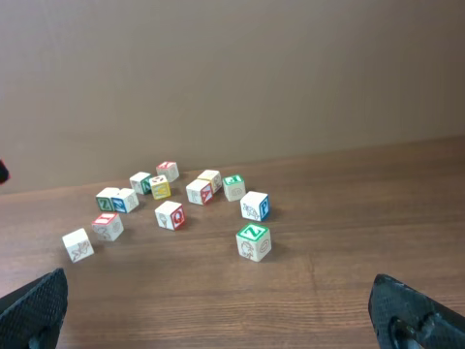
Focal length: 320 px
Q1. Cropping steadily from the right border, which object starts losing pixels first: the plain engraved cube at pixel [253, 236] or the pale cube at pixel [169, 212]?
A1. the plain engraved cube

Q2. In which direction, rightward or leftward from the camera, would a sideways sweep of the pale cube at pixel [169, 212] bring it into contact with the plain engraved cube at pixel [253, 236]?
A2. rightward

